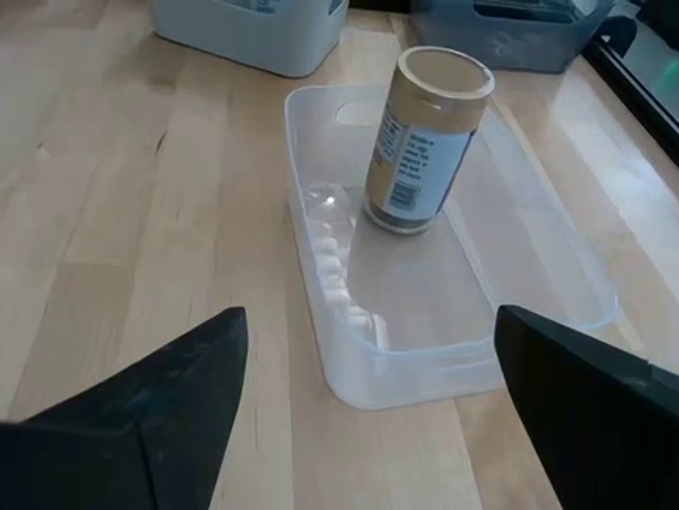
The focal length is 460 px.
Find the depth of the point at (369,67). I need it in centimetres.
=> 49.3 cm
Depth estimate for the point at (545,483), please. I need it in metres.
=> 0.241 m
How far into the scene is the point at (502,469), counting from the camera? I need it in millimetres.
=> 242 mm
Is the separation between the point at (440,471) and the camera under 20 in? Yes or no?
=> yes
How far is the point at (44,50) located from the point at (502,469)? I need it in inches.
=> 20.4 in
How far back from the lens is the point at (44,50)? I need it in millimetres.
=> 429 mm
